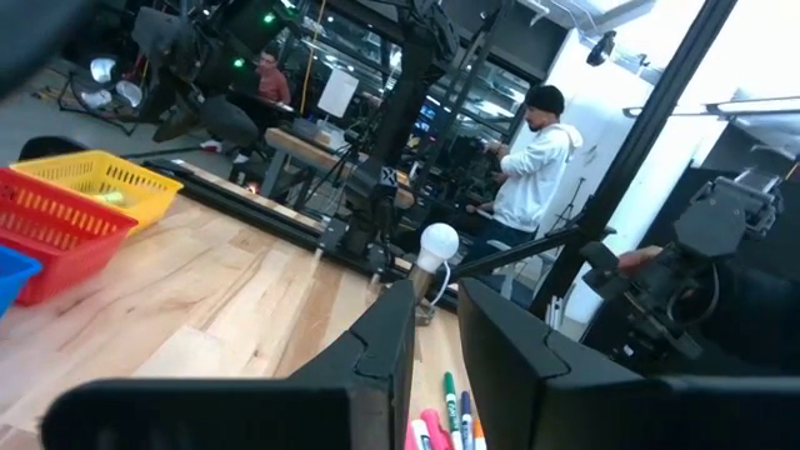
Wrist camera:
Input: Moving right, would the gripper be retreating from the green marker located at 451,399?
(A) No
(B) Yes
Output: A
Input: in the photo, does the blue bin located at 20,266 have to go down or up to get to the green marker located at 451,399?
(A) down
(B) up
Output: A
Input: Relative to the blue bin located at 20,266, is the green marker located at 451,399 on the left or the right in the image?
(A) right
(B) left
Output: A
Input: Will moving the gripper forward by 3 inches overshoot the blue bin located at 20,266 at the fingertips?
(A) No
(B) Yes
Output: A
